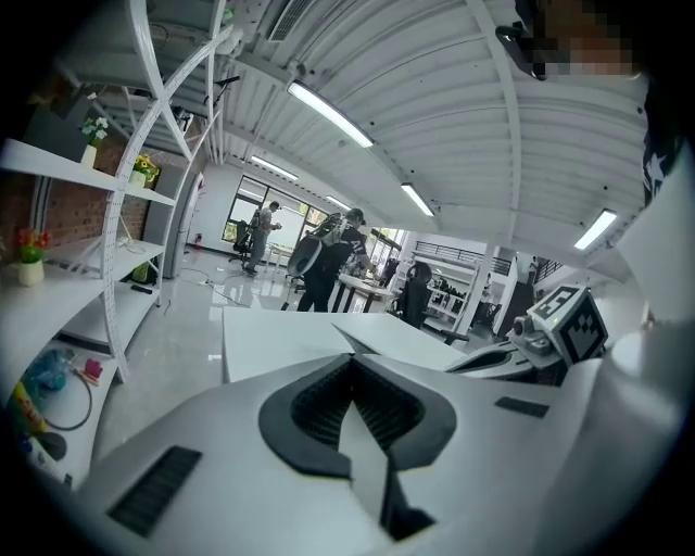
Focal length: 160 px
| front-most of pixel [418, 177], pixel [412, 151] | Pixel [412, 151]. |
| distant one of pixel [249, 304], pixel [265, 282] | Pixel [265, 282]. |
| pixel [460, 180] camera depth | 7 ft. |
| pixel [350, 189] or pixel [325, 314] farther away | Pixel [350, 189]. |
